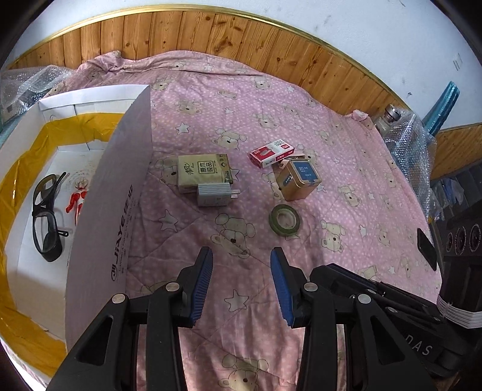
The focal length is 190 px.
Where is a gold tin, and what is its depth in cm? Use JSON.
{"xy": [299, 179], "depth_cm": 25.9}
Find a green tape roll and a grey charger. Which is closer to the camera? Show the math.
Green tape roll: at (284, 220), depth ≈ 27.1 cm
Grey charger: at (214, 195), depth ≈ 23.2 cm
Depths: 23.2 < 27.1
Closer: grey charger
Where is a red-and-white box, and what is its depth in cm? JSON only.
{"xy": [271, 152], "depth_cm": 30.3}
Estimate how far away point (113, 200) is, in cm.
13.7
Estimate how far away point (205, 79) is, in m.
0.419
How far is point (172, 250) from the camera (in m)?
0.206
